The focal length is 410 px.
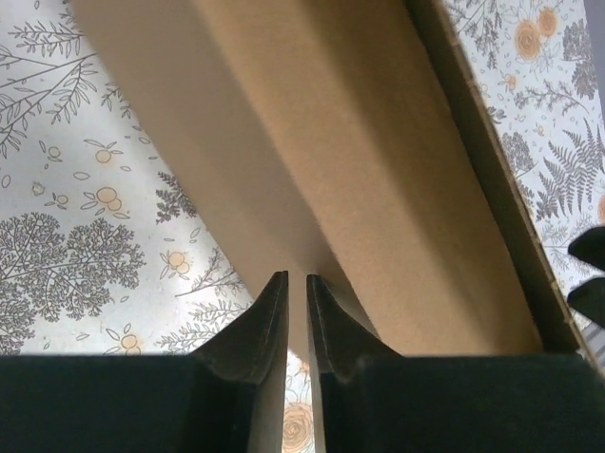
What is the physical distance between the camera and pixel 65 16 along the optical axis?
0.244 m

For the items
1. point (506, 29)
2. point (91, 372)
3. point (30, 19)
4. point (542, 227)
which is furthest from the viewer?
point (542, 227)

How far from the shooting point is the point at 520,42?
421mm

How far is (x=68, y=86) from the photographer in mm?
246

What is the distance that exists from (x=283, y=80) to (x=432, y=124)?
2.33 inches

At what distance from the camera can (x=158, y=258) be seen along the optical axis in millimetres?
273

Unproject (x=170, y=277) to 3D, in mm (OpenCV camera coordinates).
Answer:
(-89, 35, 276)

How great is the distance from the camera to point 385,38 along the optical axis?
145 mm

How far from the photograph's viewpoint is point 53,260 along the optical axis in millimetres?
246

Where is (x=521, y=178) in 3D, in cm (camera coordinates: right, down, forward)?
(23.3, -5.1, 43.0)

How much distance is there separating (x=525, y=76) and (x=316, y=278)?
0.410 meters

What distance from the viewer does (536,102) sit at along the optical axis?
1.429ft

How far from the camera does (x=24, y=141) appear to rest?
0.237m

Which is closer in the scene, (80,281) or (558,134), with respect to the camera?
(80,281)

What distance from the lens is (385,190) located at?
0.471 feet

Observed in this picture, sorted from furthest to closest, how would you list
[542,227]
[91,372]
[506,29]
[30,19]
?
1. [542,227]
2. [506,29]
3. [30,19]
4. [91,372]

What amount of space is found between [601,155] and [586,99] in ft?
0.240

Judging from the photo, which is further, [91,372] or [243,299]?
[243,299]

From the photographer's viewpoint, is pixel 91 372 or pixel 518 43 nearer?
pixel 91 372

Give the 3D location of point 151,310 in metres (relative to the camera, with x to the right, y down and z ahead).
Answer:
(-0.100, 0.056, 0.272)

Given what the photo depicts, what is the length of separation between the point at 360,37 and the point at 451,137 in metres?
0.051

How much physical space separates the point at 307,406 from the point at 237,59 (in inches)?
11.07

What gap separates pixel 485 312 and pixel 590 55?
47.7 centimetres
